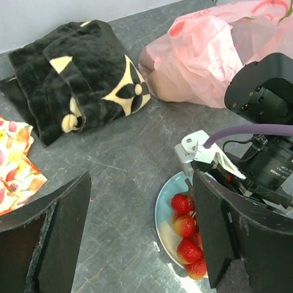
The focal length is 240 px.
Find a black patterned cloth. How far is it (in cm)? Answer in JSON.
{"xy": [76, 79], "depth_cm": 47.5}
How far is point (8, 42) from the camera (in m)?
0.546
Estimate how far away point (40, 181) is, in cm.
43.3
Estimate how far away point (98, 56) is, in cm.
50.1
